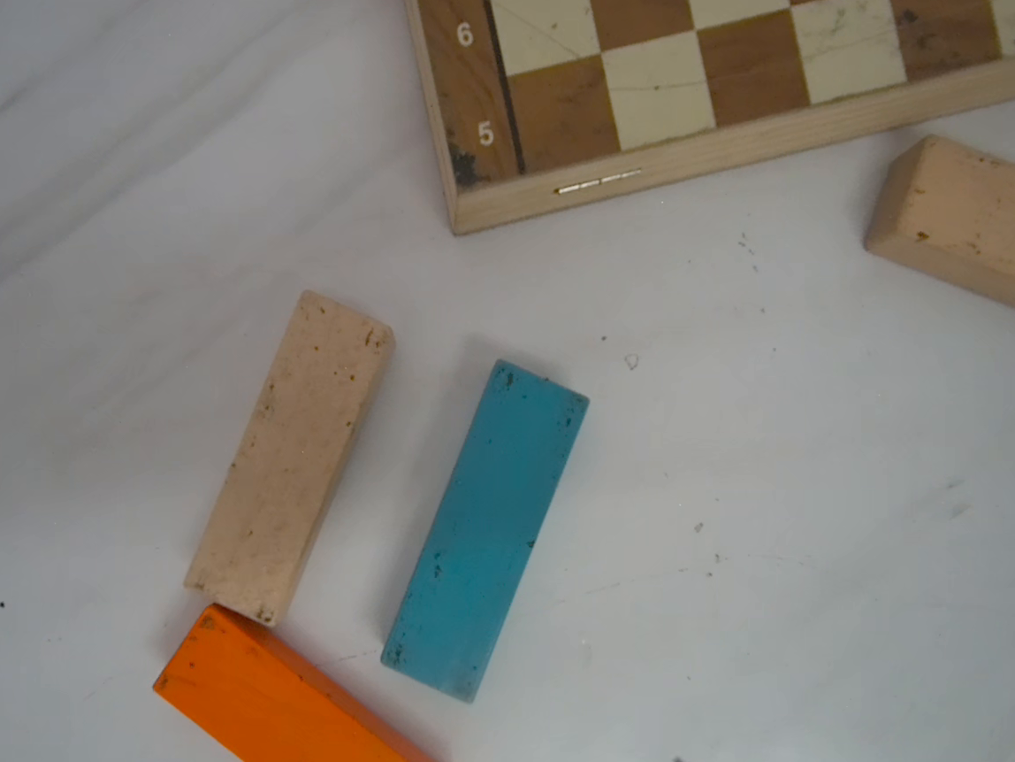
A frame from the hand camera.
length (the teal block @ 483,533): 8.9 centimeters
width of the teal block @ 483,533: 2.9 centimeters
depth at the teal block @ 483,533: 17.2 centimeters
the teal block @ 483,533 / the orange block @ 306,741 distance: 7.6 centimeters
